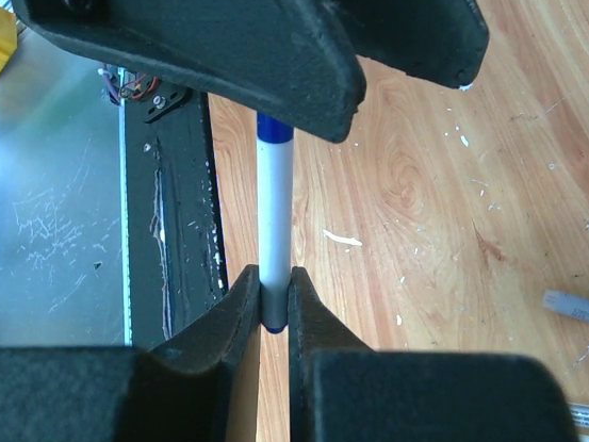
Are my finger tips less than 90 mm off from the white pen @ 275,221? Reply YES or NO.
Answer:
YES
